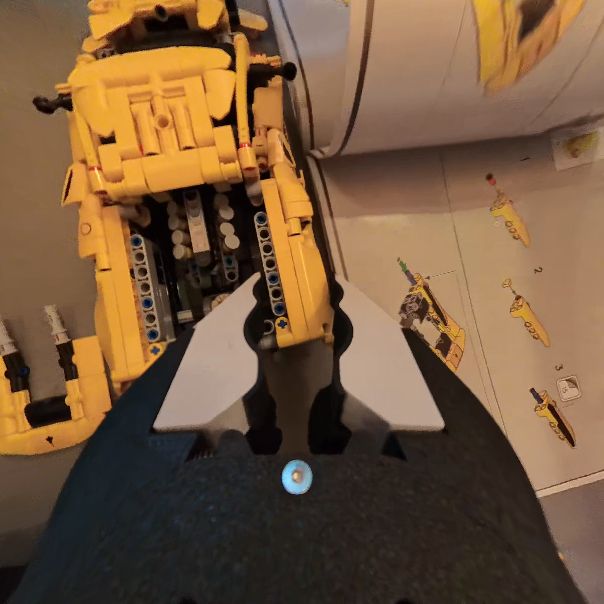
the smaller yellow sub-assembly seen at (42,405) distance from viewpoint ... 15.5 centimeters.
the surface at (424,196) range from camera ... 17.3 centimeters.
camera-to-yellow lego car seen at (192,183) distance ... 11.1 centimeters.
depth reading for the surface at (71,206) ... 16.9 centimeters.
